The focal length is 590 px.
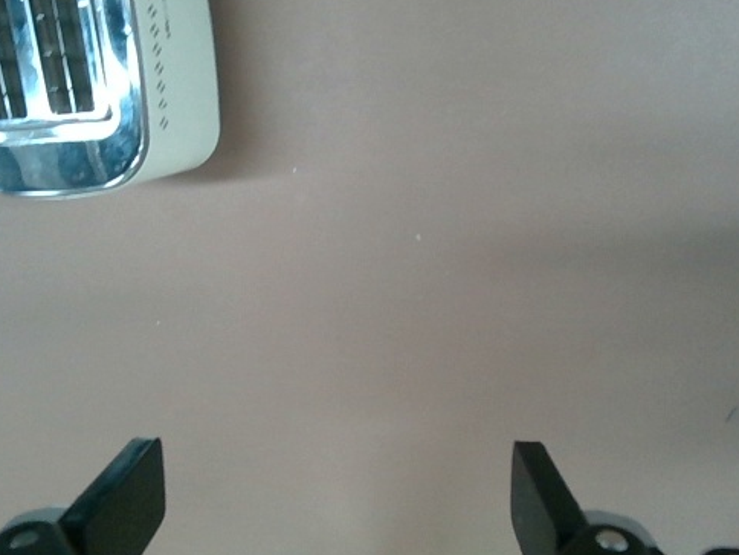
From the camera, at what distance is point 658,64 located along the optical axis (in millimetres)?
525

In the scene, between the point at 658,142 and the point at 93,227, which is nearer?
the point at 658,142

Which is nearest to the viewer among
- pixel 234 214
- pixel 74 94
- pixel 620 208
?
pixel 74 94

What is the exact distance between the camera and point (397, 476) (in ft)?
2.180

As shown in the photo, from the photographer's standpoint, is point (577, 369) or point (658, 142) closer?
point (658, 142)

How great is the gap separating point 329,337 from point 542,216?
0.819ft

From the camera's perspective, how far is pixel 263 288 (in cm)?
61.9

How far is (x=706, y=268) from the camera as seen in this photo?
57.0 cm

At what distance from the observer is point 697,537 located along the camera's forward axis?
0.650 metres

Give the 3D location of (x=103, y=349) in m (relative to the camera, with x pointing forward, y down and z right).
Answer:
(0.657, 0.079, -0.294)

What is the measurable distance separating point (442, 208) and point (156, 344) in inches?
13.45

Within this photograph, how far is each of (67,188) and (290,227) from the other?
0.724 feet

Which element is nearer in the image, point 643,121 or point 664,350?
point 643,121

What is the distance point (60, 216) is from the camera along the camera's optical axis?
2.036 feet

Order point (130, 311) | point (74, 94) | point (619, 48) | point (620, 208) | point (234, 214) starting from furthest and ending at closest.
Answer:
1. point (130, 311)
2. point (234, 214)
3. point (620, 208)
4. point (619, 48)
5. point (74, 94)

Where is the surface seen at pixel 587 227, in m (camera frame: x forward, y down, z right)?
(0.570, -0.049, 0.211)

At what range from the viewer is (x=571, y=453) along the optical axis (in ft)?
2.090

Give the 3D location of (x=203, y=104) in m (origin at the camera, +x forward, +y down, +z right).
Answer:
(0.511, -0.151, -0.145)

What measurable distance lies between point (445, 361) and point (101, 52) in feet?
1.381

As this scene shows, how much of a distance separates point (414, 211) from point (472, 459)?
0.916ft

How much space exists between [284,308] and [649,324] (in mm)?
371

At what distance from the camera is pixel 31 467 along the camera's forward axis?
70.8 cm

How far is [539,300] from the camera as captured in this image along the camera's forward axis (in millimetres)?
594
